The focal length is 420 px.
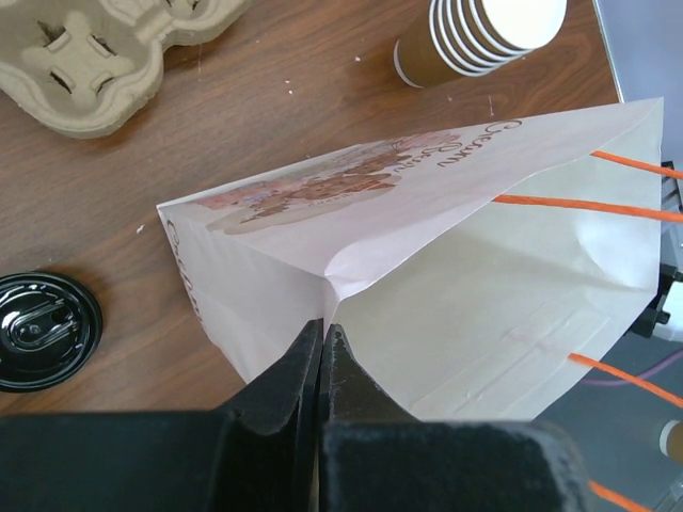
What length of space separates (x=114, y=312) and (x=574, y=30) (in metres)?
0.65

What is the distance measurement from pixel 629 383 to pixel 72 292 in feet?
2.49

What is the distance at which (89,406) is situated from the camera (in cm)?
36.6

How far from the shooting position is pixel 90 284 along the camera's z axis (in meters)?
0.36

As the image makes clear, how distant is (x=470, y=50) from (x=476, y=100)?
0.520 feet

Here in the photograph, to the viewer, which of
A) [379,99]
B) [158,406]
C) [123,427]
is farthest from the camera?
[379,99]

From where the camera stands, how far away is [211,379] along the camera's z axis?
40.6 centimetres

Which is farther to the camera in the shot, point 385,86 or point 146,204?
point 385,86

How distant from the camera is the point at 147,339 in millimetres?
380

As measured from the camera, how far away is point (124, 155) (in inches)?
14.17

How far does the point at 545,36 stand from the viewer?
0.33 meters

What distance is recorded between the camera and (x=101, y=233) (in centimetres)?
35.8

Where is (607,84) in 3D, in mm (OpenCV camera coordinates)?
(371, -250, 588)

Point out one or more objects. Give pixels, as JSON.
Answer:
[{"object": "bag", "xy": [448, 277]}]

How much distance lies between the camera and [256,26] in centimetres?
39.4

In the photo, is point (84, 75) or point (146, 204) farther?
point (146, 204)

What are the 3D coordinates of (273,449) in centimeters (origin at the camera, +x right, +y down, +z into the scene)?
(-0.8, 2.1, 4.6)

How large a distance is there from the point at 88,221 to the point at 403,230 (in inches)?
12.62
